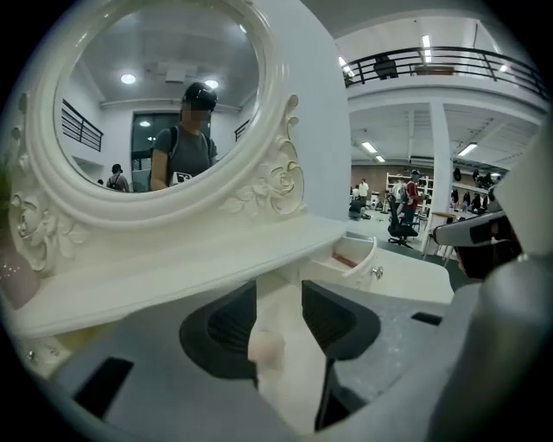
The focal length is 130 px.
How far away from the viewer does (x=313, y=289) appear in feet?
0.26

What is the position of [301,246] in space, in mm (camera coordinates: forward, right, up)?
(199, 38, -44)

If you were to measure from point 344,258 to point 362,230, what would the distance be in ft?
10.28

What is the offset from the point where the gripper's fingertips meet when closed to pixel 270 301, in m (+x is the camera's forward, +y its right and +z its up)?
(0.083, -0.019, -0.084)

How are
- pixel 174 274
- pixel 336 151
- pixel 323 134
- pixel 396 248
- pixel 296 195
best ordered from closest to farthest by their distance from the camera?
pixel 174 274 < pixel 296 195 < pixel 323 134 < pixel 336 151 < pixel 396 248

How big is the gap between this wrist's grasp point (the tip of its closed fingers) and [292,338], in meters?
0.10

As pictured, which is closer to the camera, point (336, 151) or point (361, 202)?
point (336, 151)

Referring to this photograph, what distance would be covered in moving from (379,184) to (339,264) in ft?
15.07

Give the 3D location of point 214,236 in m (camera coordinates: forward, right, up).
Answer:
(0.221, -0.114, -0.033)

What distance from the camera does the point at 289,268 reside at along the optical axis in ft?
0.77

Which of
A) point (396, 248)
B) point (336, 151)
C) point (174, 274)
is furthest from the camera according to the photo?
point (396, 248)

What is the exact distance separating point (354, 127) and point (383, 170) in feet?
6.00

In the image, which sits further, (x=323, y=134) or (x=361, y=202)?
(x=361, y=202)

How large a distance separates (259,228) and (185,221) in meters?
0.14

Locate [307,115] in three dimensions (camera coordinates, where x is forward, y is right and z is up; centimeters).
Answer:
(34.5, 9.3, 32.7)

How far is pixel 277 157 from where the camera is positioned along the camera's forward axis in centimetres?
27.4

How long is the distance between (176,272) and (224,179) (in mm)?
153

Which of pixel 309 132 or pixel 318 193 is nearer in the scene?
pixel 309 132

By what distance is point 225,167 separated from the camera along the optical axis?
200 millimetres

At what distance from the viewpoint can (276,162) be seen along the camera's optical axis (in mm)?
274

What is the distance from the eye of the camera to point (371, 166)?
354.1 centimetres

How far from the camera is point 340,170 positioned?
0.55 metres

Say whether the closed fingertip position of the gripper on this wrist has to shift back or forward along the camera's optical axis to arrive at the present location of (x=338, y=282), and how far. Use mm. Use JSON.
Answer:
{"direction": "forward", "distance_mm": 52}

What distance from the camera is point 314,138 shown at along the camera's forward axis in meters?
0.39

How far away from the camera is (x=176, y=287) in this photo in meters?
0.10

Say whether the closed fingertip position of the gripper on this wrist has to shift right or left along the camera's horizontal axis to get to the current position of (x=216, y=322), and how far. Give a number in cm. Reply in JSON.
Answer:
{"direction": "left", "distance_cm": 3.9}

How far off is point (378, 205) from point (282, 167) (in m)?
4.58
